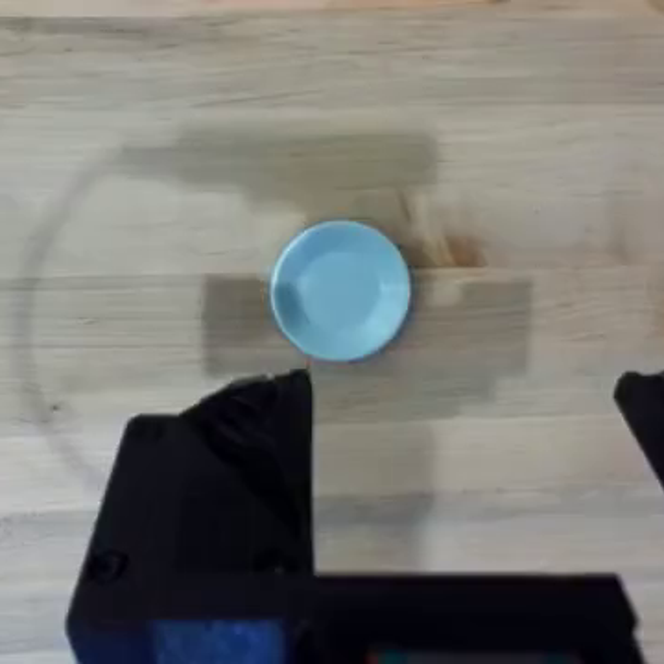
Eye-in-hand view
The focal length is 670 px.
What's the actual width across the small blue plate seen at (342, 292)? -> I'd put it at 82mm.
